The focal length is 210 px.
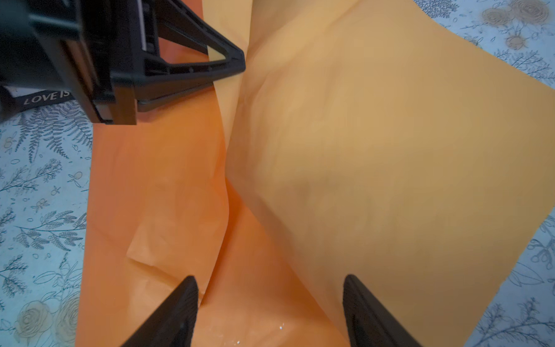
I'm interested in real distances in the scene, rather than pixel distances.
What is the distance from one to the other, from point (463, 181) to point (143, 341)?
0.818ft

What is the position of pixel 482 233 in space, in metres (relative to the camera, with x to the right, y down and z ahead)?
(0.171, 0.047, 0.181)

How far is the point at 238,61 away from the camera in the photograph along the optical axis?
0.156m

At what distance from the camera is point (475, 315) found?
0.165 metres

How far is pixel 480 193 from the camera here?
0.191 m

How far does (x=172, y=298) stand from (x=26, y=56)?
11.7 centimetres

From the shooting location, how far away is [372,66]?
236 mm

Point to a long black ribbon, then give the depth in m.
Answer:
(45, 97), 0.244 m

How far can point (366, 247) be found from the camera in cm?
18.2

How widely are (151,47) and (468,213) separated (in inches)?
10.44

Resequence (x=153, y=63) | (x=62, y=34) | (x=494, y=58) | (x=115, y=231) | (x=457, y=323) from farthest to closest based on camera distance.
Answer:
1. (x=494, y=58)
2. (x=115, y=231)
3. (x=457, y=323)
4. (x=153, y=63)
5. (x=62, y=34)

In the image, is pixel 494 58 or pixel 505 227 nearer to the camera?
pixel 505 227

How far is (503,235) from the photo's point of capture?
180 mm

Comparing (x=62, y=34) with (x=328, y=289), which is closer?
(x=62, y=34)

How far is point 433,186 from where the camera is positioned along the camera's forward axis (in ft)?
0.638

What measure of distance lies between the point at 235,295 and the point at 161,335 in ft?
0.395

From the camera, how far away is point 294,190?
199 mm

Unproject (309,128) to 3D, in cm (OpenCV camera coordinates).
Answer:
(3.3, -4.4, 21.6)
